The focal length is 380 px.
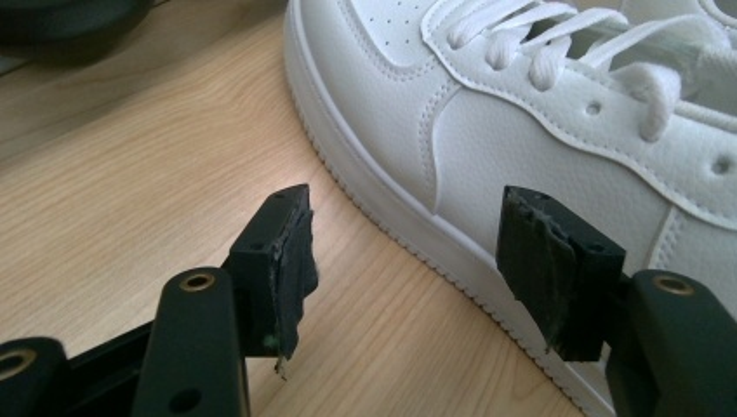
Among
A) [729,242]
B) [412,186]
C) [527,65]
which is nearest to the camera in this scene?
[729,242]

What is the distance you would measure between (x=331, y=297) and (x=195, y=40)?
142mm

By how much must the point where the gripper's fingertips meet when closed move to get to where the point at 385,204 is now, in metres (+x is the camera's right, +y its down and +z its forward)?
(-0.003, -0.009, 0.040)

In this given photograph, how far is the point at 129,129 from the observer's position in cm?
15.8

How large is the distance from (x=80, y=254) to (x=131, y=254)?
0.053 feet

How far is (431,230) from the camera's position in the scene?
145 millimetres

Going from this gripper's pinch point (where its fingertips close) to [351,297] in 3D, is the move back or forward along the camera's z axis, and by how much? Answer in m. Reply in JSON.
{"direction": "forward", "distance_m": 0.039}

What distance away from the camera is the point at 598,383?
0.412 ft

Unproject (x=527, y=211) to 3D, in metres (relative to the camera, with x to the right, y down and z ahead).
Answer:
(0.036, 0.001, 0.086)

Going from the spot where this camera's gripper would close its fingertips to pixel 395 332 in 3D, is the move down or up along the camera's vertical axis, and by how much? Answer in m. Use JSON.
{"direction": "down", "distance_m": 0.042}

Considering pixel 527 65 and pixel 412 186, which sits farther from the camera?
pixel 412 186

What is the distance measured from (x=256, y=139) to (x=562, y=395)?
0.17 m

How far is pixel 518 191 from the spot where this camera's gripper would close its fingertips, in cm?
3.7

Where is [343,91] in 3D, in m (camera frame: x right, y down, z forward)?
(-0.010, -0.045, 0.146)

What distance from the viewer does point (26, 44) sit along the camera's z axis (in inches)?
5.12

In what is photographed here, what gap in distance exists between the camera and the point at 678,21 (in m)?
0.12

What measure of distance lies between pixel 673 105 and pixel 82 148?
19.8cm

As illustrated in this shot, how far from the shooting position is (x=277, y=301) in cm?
7.1

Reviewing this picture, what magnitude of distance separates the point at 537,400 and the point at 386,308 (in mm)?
73

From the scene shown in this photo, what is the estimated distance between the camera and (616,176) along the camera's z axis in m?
0.10

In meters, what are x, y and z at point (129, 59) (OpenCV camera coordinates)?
(-0.110, -0.068, 0.172)

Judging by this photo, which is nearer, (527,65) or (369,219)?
(527,65)

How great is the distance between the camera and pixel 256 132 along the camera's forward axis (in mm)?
172

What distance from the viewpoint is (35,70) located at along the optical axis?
158mm

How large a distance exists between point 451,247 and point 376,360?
5.2 centimetres

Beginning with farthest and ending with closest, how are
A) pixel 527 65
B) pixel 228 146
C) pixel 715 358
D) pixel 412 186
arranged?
pixel 228 146
pixel 412 186
pixel 527 65
pixel 715 358

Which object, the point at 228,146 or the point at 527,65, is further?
the point at 228,146
